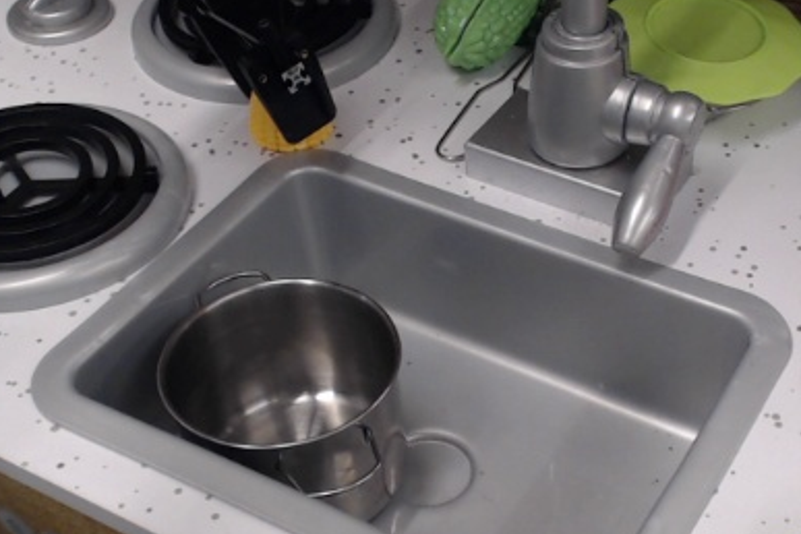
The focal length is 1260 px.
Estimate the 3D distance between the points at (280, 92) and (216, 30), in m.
0.068
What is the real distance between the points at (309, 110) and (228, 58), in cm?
6.0
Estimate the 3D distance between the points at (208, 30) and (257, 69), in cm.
6.9
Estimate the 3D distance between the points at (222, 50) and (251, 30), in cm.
8.5
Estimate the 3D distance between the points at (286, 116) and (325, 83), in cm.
2.2
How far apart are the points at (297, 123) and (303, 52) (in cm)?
3.8
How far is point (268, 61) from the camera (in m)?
0.521
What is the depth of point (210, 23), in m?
0.572
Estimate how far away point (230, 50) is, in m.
0.585
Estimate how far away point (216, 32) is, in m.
0.575
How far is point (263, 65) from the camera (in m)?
0.521
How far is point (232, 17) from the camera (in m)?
0.514
